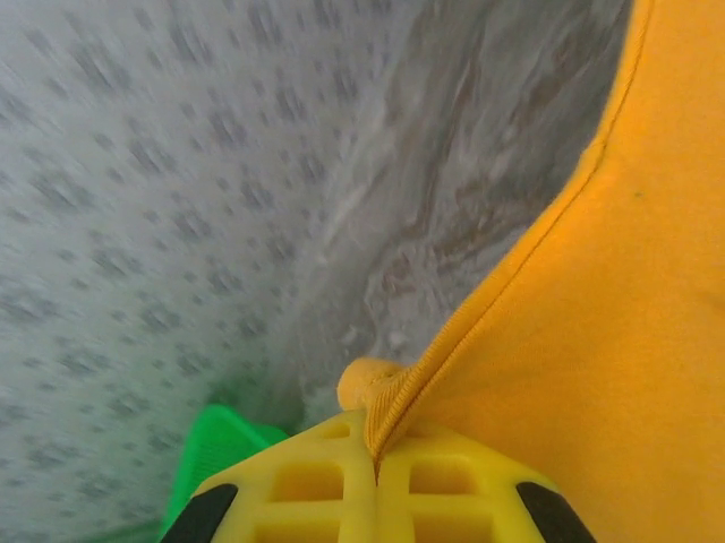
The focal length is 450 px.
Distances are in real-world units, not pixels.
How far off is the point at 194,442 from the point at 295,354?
16.4 centimetres

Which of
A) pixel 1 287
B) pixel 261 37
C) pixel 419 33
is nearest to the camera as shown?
pixel 1 287

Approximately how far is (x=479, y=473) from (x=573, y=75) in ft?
1.492

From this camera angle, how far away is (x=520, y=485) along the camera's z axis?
0.203 feet

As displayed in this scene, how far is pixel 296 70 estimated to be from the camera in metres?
0.519

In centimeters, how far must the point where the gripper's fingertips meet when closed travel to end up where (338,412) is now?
46.3

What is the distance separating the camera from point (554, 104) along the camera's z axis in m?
0.429

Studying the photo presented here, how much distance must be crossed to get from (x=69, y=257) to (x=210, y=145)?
0.590ft

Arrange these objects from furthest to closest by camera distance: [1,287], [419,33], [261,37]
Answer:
[419,33] → [261,37] → [1,287]

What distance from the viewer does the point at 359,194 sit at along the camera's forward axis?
0.573 m

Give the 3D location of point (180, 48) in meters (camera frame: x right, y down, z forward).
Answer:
(-0.182, -0.218, 0.427)

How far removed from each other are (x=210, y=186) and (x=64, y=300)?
0.187 meters

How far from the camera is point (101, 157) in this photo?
16.37 inches

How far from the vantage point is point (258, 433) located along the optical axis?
47.6 cm

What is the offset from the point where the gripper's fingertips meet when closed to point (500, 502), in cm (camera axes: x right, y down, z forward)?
(1.6, -0.5, -3.5)

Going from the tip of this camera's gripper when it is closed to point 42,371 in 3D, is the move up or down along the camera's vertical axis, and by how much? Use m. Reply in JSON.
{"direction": "down", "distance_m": 0.067}

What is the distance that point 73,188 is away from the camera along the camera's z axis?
0.409 metres

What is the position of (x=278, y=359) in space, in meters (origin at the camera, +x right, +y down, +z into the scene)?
(-0.126, 0.122, 0.620)

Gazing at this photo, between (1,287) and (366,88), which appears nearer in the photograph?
(1,287)

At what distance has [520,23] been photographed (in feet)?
1.529

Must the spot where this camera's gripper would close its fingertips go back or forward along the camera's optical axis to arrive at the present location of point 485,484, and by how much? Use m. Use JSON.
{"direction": "back", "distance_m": 0.030}

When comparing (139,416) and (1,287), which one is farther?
(139,416)

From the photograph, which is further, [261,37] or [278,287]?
[278,287]

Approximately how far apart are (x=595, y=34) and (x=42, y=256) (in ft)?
1.838

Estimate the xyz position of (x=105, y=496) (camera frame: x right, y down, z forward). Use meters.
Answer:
(-0.330, 0.282, 0.553)

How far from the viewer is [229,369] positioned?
0.614 m

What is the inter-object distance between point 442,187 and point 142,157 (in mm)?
314
